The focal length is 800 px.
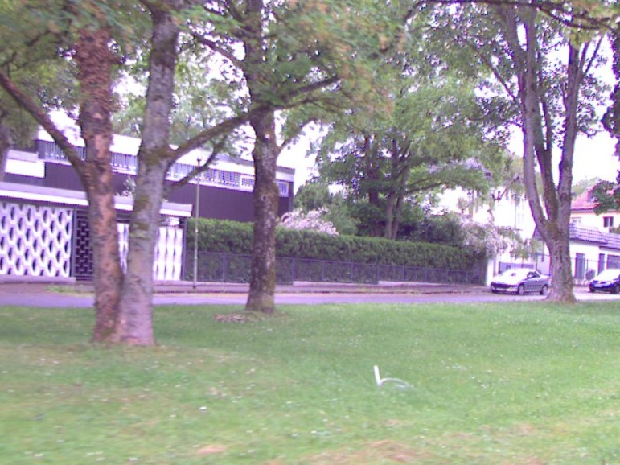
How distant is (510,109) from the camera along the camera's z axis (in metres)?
30.2

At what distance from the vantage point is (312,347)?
11.2 meters

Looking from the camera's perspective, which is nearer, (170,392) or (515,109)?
(170,392)

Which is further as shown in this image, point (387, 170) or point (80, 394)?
point (387, 170)

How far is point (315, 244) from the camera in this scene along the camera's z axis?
122 feet

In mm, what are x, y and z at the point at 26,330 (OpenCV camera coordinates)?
(-4038, 1334, 11124)

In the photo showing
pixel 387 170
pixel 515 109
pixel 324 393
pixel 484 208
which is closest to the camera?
pixel 324 393

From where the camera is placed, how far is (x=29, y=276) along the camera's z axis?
87.5 ft

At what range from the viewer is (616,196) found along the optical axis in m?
23.6

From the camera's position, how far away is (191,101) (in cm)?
1047

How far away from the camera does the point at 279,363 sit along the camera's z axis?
9079 millimetres

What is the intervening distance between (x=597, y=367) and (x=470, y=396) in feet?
10.8

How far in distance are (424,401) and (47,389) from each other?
11.1 feet

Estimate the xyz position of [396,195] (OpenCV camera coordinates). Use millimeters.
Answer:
(4994, -2052, 47024)

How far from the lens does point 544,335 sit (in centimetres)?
1393

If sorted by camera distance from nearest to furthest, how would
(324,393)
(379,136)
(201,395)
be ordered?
1. (201,395)
2. (324,393)
3. (379,136)

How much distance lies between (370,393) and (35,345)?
4100 millimetres

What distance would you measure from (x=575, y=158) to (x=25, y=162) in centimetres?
2147

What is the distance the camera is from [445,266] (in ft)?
148

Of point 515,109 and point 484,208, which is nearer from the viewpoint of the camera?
point 515,109

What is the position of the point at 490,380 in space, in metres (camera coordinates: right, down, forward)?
(2.04, 1.62, 9.10)

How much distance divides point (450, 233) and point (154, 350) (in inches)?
1552

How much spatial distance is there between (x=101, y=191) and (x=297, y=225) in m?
27.5
